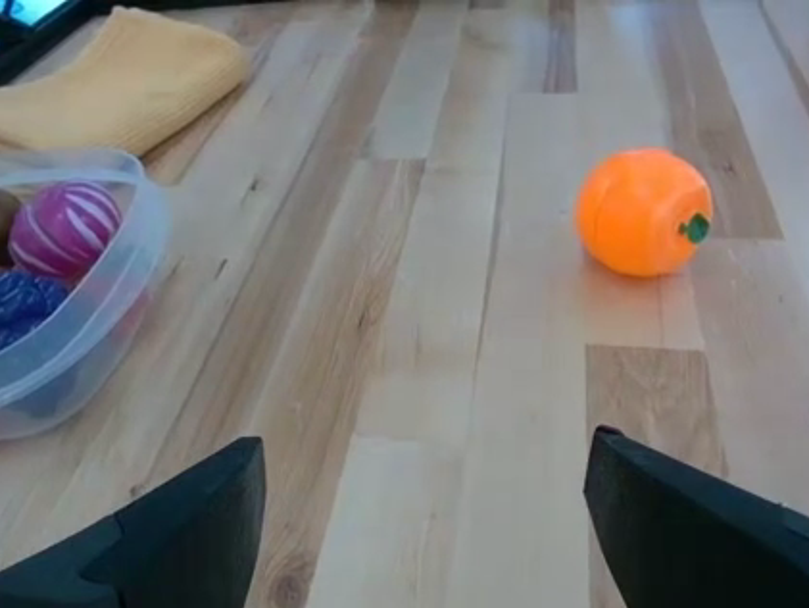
After mirroring the image left-to-right, is the orange toy fruit at [646, 195] on the right or left side?
[1] left [2] right
[1]
Assuming grippers parked at each side edge of the image and the closer one picks things up, will the left gripper pick up the orange toy fruit at [646, 195]?
[1] yes [2] no
[2]
